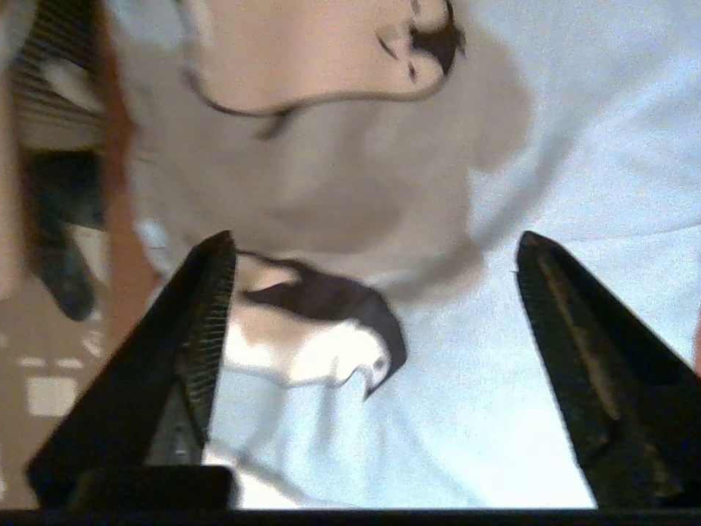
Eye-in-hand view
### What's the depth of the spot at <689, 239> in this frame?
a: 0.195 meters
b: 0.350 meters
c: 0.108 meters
b

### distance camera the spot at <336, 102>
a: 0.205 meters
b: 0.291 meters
b

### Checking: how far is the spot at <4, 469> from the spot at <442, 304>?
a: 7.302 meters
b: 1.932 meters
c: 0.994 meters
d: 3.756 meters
c

